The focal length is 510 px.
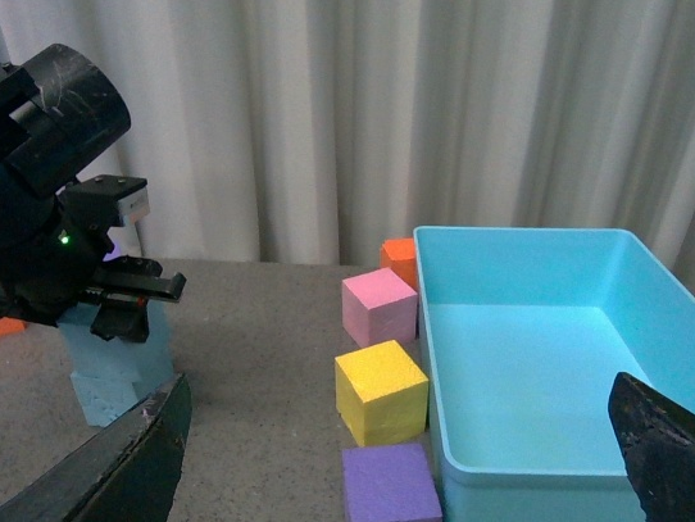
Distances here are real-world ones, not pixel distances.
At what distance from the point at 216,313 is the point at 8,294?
28.2cm

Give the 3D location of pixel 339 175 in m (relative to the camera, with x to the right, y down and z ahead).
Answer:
(-0.011, -0.115, 0.691)

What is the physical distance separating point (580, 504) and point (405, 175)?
0.446m

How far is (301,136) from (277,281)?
190 millimetres

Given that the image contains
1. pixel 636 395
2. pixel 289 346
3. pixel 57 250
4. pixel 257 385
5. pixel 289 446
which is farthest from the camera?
pixel 289 346

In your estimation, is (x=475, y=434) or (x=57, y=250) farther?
(x=475, y=434)

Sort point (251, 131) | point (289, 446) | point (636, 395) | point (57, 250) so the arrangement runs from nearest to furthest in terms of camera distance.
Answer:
point (636, 395) → point (57, 250) → point (289, 446) → point (251, 131)

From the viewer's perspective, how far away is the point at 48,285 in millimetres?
334

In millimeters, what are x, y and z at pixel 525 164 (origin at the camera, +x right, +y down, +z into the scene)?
(224, -121, 646)

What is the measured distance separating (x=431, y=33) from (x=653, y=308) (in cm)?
38.2

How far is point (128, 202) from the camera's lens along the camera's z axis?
0.341m

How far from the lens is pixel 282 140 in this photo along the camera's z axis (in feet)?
2.129

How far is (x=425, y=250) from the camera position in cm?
59.5

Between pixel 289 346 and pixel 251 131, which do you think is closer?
pixel 289 346

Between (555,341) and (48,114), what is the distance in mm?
510

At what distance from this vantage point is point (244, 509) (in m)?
0.383

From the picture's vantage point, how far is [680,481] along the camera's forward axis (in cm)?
8.0

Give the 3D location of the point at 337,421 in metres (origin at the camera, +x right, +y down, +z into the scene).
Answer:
(-0.009, 0.145, 0.459)

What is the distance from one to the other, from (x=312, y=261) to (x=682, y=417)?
0.653m

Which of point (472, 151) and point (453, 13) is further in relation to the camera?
point (472, 151)

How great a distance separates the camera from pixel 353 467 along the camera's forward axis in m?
0.348

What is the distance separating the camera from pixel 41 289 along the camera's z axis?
0.335m

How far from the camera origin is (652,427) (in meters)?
0.086
